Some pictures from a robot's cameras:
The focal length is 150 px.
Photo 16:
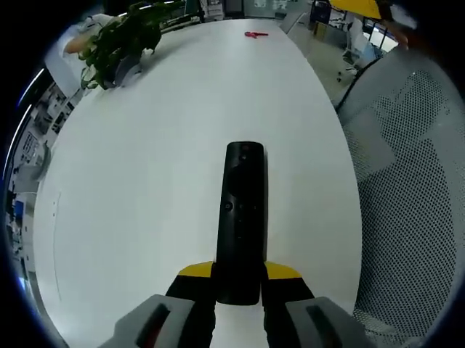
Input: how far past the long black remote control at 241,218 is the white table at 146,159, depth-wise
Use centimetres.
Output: Roughly 5.3 cm.
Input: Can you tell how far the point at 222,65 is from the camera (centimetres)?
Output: Approximately 24.6 cm.
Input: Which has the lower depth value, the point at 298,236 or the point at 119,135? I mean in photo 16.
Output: The point at 298,236 is closer to the camera.
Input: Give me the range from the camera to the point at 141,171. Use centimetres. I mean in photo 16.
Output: Approximately 16.3 cm.
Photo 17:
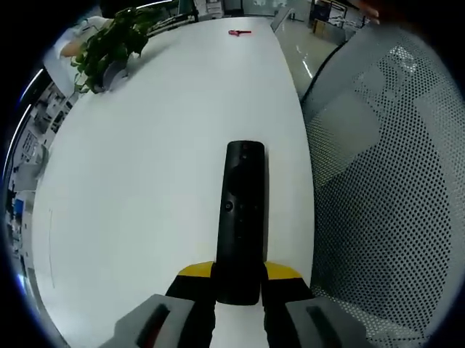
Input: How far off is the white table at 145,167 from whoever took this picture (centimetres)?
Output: I'd estimate 16.2 cm.
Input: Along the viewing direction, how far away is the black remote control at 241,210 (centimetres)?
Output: I'd estimate 11.6 cm.
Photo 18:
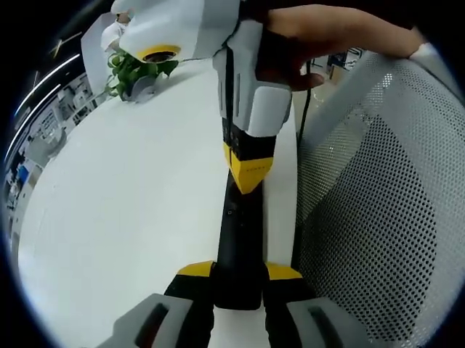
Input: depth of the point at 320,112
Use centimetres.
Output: Around 18.4 cm.
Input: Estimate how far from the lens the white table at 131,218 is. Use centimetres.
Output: About 14.5 cm.
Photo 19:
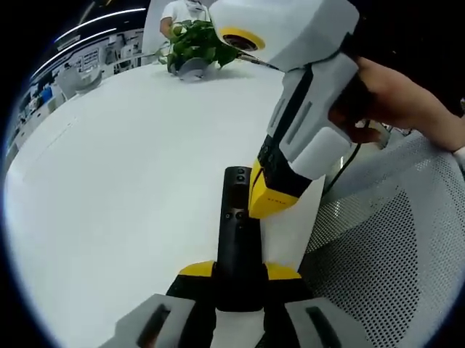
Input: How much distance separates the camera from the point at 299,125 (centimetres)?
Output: Roughly 6.7 cm from the viewpoint.
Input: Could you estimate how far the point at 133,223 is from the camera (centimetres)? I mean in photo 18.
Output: That's 14.1 cm.
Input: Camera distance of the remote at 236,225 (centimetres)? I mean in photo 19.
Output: Depth: 11.9 cm.
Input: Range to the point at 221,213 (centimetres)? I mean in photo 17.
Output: The camera is 11.9 cm from the point at 221,213.
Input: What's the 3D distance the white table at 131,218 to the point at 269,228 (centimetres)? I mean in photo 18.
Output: About 15.7 cm apart.
